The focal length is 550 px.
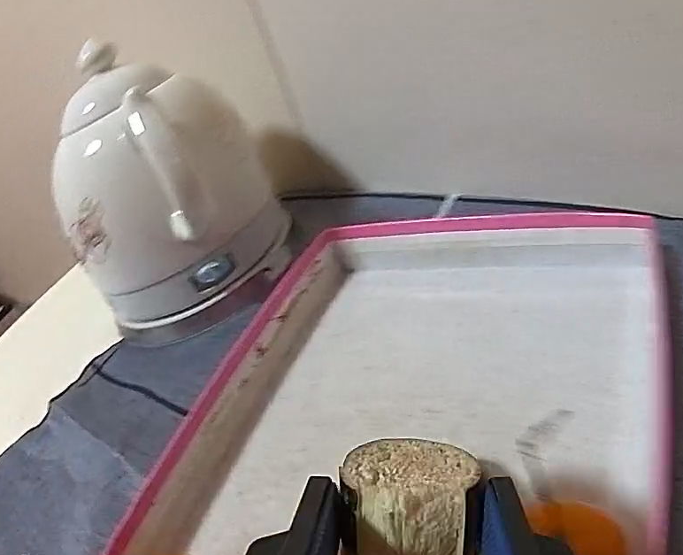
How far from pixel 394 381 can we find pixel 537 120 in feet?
0.563

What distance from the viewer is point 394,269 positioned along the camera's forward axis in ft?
1.028

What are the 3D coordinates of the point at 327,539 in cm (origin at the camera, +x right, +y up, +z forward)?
(-0.3, -4.8, 9.3)

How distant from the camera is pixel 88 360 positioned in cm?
37.0

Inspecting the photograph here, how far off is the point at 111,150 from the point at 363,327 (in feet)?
0.584

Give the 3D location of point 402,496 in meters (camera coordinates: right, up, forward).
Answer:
(0.011, -0.043, 0.100)

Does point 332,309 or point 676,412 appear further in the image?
point 332,309

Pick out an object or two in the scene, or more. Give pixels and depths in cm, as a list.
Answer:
- pink tray (662, 349): 16.8 cm

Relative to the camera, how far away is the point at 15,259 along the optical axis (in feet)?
4.156

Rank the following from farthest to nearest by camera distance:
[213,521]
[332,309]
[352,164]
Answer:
[352,164] > [332,309] > [213,521]

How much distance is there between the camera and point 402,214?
369 mm

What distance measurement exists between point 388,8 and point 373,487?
0.287 metres

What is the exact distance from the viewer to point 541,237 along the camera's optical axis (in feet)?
0.860

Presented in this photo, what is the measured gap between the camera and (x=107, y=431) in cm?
28.3

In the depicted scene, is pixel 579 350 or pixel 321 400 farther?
pixel 321 400

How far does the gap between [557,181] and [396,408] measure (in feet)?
0.577

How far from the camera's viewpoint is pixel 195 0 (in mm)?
384

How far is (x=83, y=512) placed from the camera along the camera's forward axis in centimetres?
24.0
